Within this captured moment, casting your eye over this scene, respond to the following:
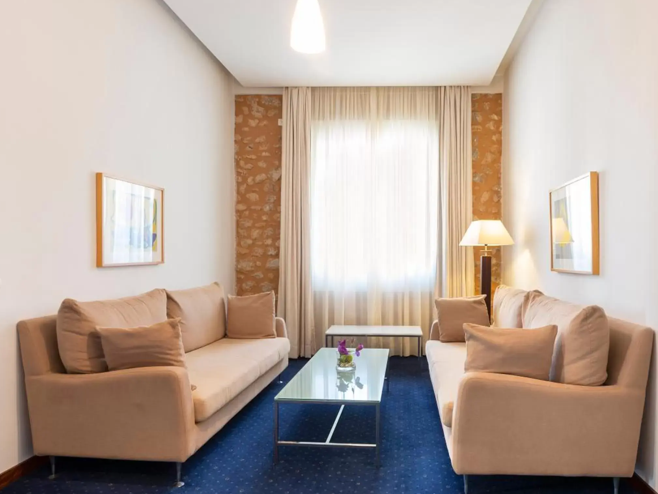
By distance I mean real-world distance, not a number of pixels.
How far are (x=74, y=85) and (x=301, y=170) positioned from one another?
2.71 meters

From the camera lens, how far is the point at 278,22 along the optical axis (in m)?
3.98

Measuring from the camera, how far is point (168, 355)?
8.71 ft

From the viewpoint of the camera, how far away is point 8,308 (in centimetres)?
258

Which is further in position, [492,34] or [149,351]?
[492,34]

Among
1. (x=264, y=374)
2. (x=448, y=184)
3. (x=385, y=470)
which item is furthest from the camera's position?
(x=448, y=184)

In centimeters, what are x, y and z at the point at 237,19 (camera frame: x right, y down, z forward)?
(-70, -176, 395)

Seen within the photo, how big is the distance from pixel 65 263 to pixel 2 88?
3.19ft

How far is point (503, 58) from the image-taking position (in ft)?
16.4

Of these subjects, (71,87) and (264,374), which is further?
(264,374)

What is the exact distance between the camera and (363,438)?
308 cm

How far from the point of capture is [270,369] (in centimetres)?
402

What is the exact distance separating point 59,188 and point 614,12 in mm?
3203

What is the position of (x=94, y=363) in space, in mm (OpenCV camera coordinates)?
(-1217, 608, 2688)

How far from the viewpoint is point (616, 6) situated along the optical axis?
2571 millimetres

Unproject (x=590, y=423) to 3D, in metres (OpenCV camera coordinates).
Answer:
(1.18, 0.80, 2.16)

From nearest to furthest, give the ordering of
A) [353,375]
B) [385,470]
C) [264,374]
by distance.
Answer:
[385,470] → [353,375] → [264,374]

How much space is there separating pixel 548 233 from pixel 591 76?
4.23 ft

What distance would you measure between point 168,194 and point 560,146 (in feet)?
10.2

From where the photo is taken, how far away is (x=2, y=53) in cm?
256

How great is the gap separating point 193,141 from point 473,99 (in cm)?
300

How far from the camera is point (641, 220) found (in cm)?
228

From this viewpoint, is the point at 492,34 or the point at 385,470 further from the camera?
the point at 492,34
